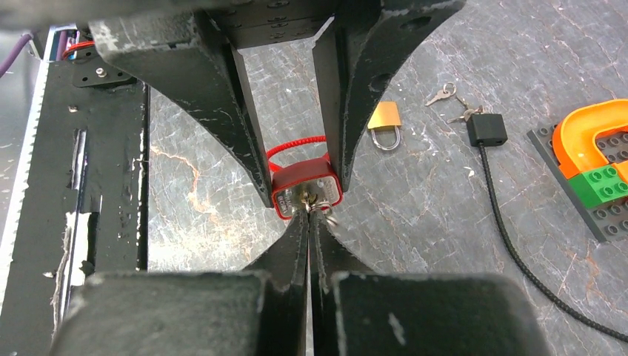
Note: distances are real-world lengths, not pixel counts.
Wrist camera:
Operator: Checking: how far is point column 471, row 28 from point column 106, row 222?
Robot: 48.7cm
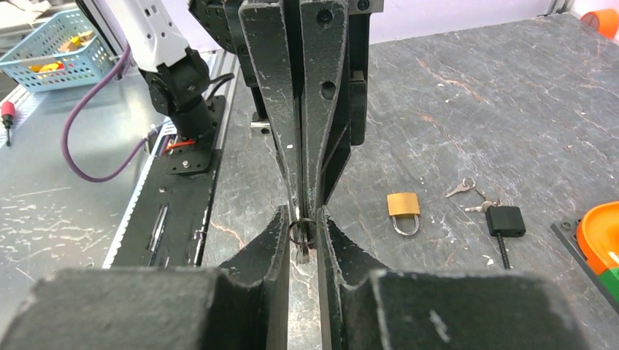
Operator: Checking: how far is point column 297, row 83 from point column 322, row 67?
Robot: 1.5cm
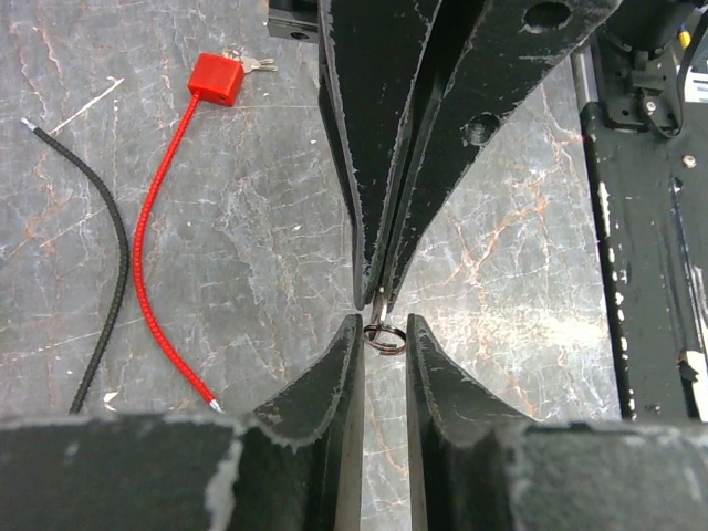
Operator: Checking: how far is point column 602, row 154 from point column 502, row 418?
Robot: 36.5cm
